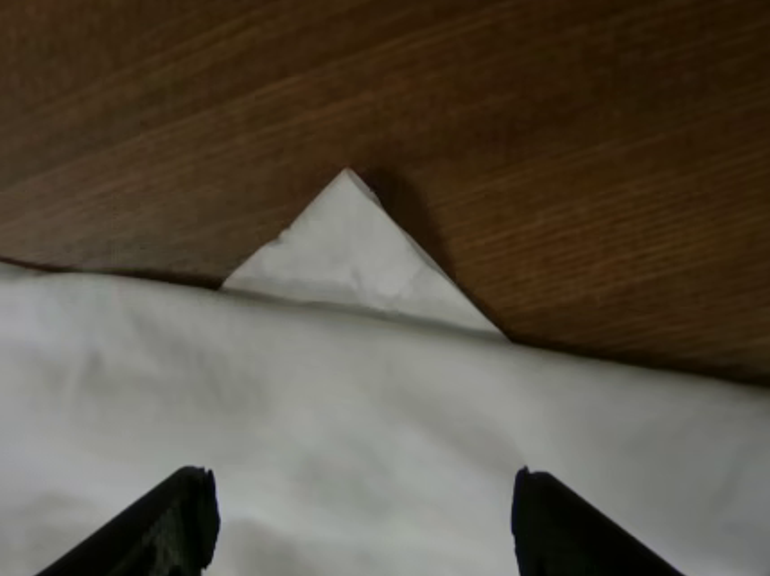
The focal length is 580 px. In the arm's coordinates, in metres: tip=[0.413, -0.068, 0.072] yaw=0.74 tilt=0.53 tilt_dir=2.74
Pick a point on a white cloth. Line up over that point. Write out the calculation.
White cloth: at (13, 392)
Going straight down, the gripper lands at: (430, 412)
Offset right in the image ≈ -0.157 m
Offset up in the image ≈ -0.001 m
Image right, in the arm's axes = (cos(yaw), sin(yaw)) = (cos(0.74), sin(0.74)) = (0.738, 0.674)
Image up, in the arm's axes = (-sin(yaw), cos(yaw)) = (-0.674, 0.738)
Move = offset right × image right + offset up × image up = -0.157 × (0.738, 0.674) + (-0.001) × (-0.674, 0.738) = (-0.115, -0.107) m
Target = tip + move = (0.413, -0.068) + (-0.115, -0.107) = (0.298, -0.175) m
Distance to move = √((-0.115)² + (-0.107)²) = 0.157 m
Lined up already (within 0.02 m)? 0.157 ≥ 0.02, so no
